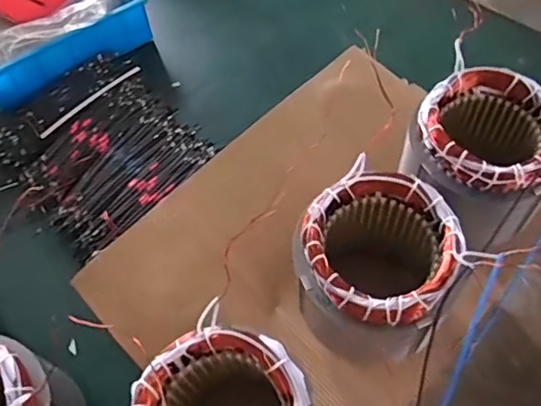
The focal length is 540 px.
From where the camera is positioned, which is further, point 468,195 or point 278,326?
point 278,326

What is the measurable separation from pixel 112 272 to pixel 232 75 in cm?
40.2

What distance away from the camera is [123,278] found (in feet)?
2.024

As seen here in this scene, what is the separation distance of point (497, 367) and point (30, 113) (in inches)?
48.55

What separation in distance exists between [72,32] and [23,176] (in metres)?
0.216

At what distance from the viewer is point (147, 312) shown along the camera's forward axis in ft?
2.036

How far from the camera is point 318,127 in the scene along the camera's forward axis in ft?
2.231

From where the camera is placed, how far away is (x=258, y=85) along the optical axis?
854 millimetres

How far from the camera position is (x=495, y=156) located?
657mm

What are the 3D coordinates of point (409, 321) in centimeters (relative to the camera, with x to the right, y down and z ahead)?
(12.0, 10.2, 48.1)

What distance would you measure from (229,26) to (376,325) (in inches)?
23.10

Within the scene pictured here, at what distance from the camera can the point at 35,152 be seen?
74.6cm

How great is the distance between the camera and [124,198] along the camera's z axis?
26.77 inches

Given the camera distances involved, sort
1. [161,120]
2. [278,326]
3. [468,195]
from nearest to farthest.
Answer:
[468,195], [278,326], [161,120]

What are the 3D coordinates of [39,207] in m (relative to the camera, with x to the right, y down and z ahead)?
(-0.309, 0.006, 0.721)

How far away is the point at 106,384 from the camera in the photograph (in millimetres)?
635

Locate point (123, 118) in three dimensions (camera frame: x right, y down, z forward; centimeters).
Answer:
(-20.4, -11.7, 74.4)

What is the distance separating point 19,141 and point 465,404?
3.815 ft

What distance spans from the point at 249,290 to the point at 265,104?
0.328 meters

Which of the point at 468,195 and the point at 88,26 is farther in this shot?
the point at 88,26

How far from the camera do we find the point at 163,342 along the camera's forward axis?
0.624 m

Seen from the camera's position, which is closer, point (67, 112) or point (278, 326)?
point (278, 326)

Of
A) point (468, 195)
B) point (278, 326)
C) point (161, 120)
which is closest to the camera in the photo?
point (468, 195)
